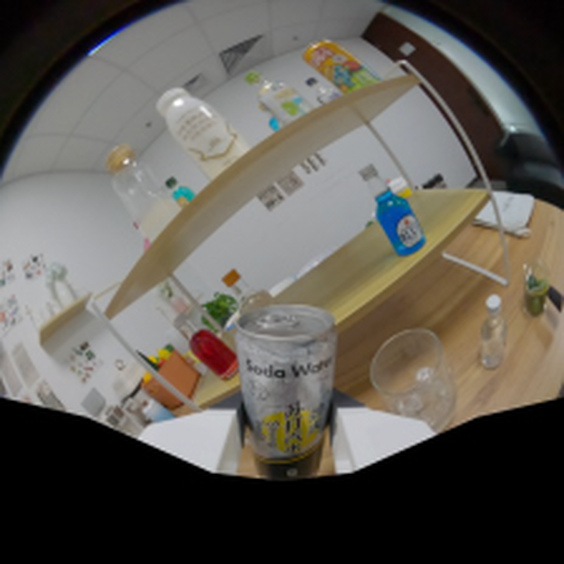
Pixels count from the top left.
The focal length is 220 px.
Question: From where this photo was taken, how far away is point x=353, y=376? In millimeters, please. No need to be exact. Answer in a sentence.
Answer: The depth is 328 millimetres.

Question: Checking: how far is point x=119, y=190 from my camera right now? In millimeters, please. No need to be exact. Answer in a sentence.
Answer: The depth is 176 millimetres.

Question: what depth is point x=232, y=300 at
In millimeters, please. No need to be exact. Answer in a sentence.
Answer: It's 1492 millimetres away.

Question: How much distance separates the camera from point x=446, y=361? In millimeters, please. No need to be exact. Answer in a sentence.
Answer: I'd estimate 123 millimetres.

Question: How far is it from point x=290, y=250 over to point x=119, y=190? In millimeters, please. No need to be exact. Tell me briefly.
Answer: approx 1893 millimetres

